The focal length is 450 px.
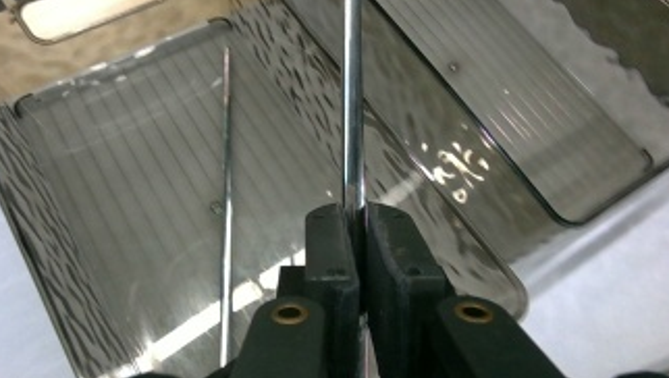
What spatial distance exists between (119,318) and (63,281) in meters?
0.052

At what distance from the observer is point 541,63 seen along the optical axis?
13.11 inches

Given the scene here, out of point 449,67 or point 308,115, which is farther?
point 449,67

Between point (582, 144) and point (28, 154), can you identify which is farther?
point (582, 144)

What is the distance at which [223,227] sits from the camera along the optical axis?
25.0 cm

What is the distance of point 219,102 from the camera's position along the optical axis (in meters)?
0.288

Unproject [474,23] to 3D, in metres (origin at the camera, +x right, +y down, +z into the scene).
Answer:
(0.104, -0.122, 0.343)

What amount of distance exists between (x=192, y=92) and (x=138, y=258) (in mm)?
113

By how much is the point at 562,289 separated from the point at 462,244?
107 millimetres

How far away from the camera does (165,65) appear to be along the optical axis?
0.296m

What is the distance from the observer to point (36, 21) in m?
0.252

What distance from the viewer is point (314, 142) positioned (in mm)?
283

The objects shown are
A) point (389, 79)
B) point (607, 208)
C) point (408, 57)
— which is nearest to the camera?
point (607, 208)

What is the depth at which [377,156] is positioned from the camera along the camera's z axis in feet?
0.738

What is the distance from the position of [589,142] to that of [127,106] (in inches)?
11.83

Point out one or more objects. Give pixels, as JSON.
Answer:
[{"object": "thin metal chopstick", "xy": [352, 117]}]

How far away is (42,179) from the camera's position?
0.806 ft

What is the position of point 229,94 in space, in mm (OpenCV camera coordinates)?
(-68, -61, 291)
